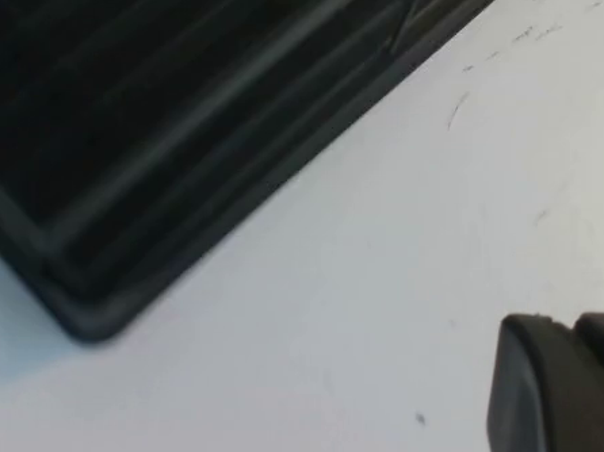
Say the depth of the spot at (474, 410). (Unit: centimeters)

The distance from the camera to the spot at (474, 410) is 38.0 cm.

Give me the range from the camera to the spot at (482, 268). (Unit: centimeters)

Seen from the camera, the spot at (482, 268) lies at a depth of 40.6 cm.

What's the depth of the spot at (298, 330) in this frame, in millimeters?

The spot at (298, 330) has a depth from the camera of 398 mm.

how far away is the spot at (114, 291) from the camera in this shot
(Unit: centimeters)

The depth of the spot at (114, 291) is 38.6 cm.

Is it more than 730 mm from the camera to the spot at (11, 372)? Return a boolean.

False

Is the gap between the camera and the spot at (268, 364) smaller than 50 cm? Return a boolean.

True

